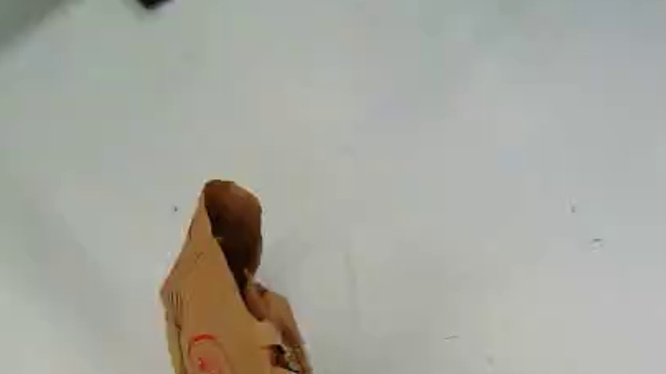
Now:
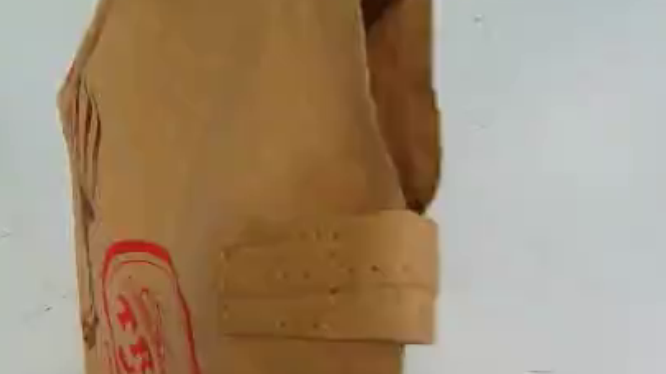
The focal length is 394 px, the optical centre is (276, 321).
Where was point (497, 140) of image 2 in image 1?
[378, 213]
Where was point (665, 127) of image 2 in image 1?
[487, 166]
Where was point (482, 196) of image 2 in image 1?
[379, 247]
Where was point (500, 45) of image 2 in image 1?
[364, 160]
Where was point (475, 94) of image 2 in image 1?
[357, 192]
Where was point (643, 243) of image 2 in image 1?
[495, 240]
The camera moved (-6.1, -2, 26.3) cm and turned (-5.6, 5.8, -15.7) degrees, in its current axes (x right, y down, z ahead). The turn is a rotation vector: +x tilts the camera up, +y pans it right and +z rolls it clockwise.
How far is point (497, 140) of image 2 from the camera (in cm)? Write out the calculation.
Match in image 1: (378, 213)
Lens distortion: small
Without the rotation = (378, 213) rotated by (5.6, -5.8, 15.7) degrees = (370, 201)
Disparity in x = 370 - 497 = -127 px
Pixels from centre = 370 - 276 = 94 px
Depth = (focal length * move right - pixels from centre * move ahead) / disparity = (394 * (-6.1) - 94 * 26.3) / (-127) = (-2403.4 - 2472.2) / (-127) = -4875.6 / (-127) = 38.4 cm
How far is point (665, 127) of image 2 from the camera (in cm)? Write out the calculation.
Match in image 1: (487, 166)
Lens distortion: too large to triangulate
Depth by eye ~ 41.0 cm
